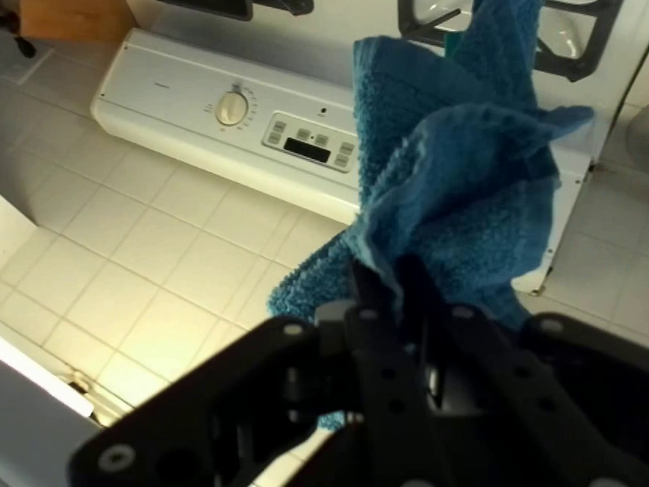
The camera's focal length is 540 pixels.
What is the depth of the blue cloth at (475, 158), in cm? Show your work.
Actual size ≈ 6.4 cm
Endpoints: (355, 119), (558, 185)
Apparent size = √((558 − 355)² + (185 − 119)²) = 213 px
Depth = focal length × actual size / apparent size = 540 × 6.4 / 213 = 16.2 cm
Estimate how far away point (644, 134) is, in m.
0.71
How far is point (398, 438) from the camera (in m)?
0.08
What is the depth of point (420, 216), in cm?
16.0
